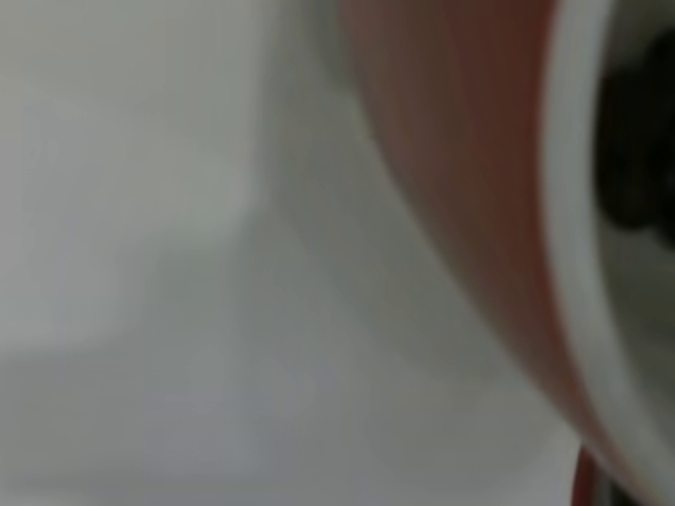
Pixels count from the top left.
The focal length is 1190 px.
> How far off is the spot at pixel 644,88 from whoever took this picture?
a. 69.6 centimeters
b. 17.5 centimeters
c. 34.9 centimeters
b
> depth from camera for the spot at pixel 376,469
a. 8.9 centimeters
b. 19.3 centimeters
b
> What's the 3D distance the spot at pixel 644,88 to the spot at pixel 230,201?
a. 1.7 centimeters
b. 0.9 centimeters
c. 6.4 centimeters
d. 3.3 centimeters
c
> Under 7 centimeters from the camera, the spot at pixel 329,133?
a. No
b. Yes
a
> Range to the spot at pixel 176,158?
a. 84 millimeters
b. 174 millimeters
b
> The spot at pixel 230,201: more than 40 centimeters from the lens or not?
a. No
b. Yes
a
